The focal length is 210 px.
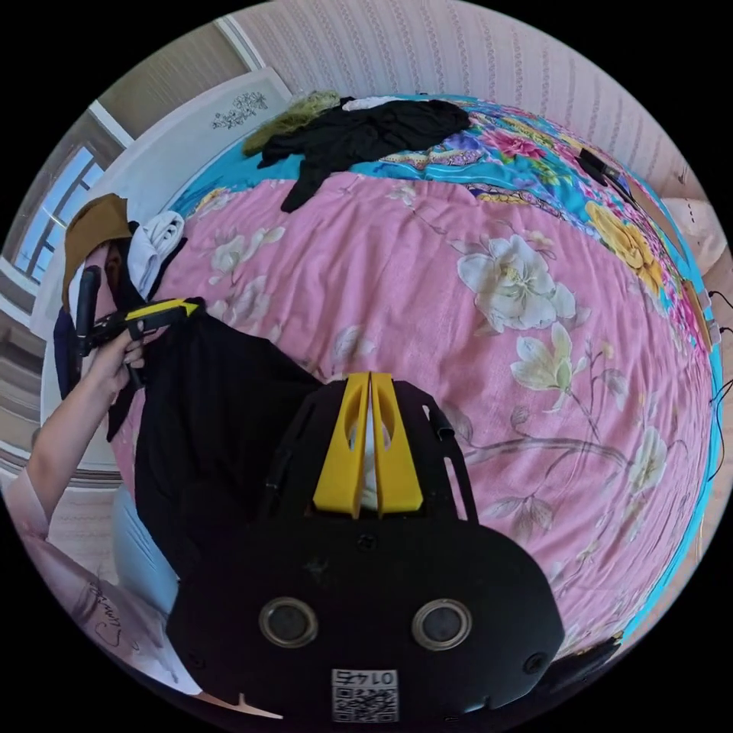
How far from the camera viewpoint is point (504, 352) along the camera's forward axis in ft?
0.81

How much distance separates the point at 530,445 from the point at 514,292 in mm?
210

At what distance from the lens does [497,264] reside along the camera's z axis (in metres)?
0.27

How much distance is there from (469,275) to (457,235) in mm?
88

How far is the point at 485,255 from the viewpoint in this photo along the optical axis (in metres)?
0.28

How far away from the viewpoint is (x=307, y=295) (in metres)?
0.34

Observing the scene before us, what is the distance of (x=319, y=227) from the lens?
0.36 meters

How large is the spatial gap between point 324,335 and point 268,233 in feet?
1.05

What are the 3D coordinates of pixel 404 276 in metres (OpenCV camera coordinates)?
(0.055, -0.148, 0.300)

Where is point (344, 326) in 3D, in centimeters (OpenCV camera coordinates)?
(-3.3, -7.2, 31.0)

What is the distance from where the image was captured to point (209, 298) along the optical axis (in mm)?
417

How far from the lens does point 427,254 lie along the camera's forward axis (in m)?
0.30

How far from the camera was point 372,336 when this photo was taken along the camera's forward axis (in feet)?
0.97

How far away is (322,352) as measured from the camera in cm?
31.7

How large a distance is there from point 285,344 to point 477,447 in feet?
1.06

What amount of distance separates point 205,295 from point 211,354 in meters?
0.19

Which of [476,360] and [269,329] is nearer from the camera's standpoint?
[476,360]

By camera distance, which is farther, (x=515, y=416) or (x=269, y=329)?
(x=269, y=329)

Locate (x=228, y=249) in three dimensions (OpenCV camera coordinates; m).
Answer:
(-0.358, -0.324, 0.432)

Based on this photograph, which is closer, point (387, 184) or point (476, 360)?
point (476, 360)

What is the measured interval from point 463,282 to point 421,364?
0.14m
